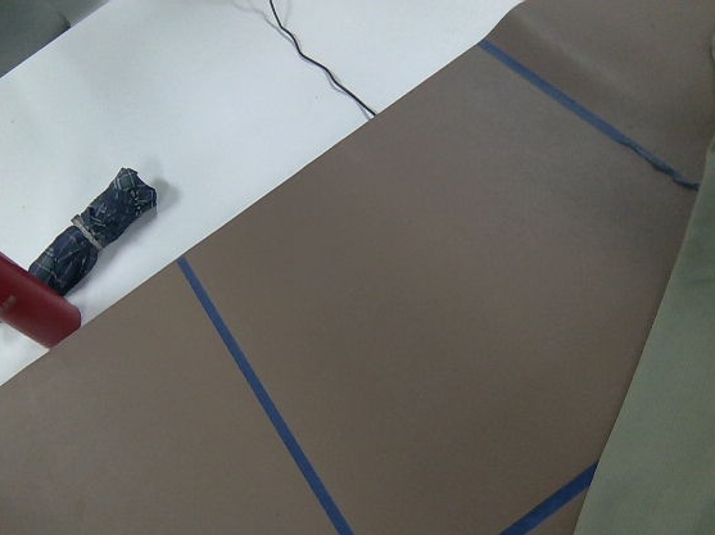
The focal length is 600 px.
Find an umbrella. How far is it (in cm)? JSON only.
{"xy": [66, 262], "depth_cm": 80.6}
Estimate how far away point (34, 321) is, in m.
0.735
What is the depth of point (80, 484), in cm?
55.4
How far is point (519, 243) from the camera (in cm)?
53.3
